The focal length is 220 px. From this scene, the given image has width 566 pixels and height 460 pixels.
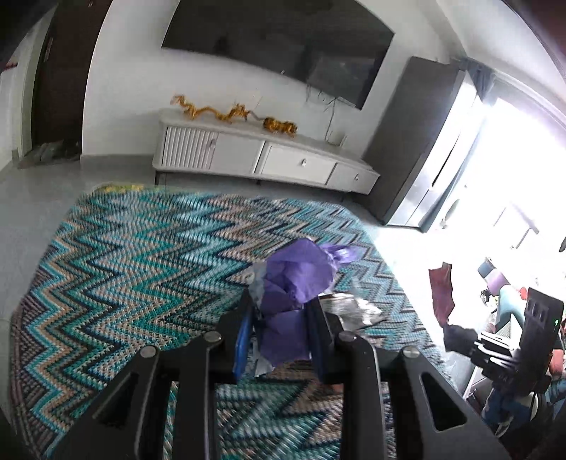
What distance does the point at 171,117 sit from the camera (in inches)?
37.13

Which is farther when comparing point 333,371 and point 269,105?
point 269,105

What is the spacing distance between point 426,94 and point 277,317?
215.8cm

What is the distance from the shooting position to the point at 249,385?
0.543ft

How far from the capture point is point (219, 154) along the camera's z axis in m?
1.141

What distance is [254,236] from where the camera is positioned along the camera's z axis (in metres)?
0.328

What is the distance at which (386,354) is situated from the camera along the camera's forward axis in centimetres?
6.9

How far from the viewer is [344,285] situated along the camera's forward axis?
1.044ft

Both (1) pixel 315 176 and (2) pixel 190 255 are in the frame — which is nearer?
(2) pixel 190 255

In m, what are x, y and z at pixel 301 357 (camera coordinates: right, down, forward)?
(0.011, 0.060, 0.098)

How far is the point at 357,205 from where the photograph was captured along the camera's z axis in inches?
76.23

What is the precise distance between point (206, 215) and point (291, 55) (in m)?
1.360

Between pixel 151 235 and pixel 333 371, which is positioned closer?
pixel 333 371

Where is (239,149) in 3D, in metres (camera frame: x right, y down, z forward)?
(-0.234, -0.512, 1.167)

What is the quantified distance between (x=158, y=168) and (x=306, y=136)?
3.667ft

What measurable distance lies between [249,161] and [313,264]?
4.108 feet

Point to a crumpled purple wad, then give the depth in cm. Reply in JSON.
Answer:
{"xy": [297, 276], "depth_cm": 11.2}

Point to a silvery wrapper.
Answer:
(350, 308)

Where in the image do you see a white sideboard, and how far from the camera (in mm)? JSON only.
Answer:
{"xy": [265, 156], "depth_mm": 1274}

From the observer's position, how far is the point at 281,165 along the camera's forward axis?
1.365 metres
